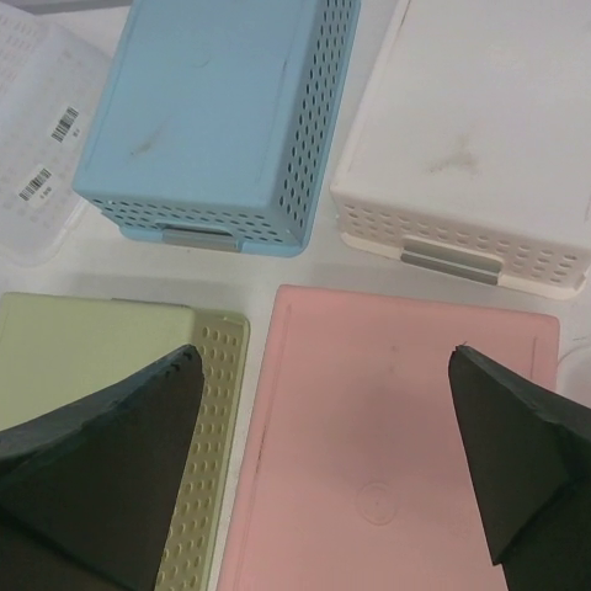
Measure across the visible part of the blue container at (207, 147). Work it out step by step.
True size: about 20.9 cm
Edges: (104, 89), (330, 137)
Size in the image = sqrt((330 - 104)^2 + (137 - 89)^2) = 231 px
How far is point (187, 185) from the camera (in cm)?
38.5
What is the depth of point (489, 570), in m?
0.271
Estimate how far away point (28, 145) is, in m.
0.457
